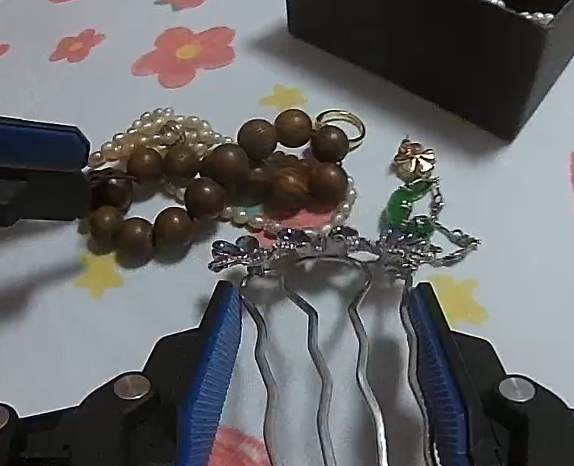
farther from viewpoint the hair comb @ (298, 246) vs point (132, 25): Point (132, 25).
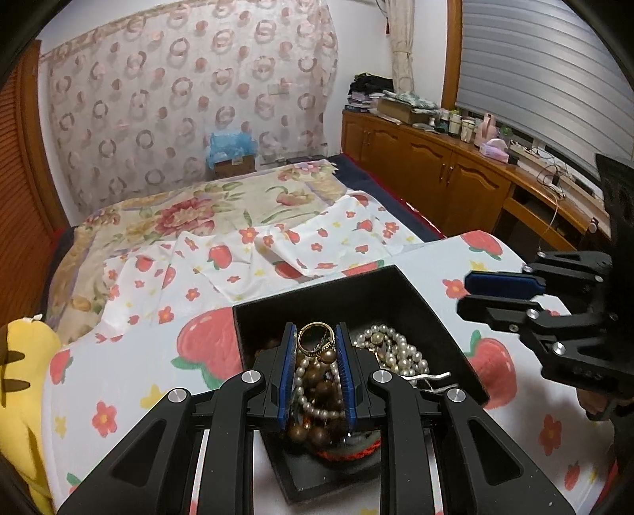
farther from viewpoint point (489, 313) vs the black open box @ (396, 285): The black open box @ (396, 285).
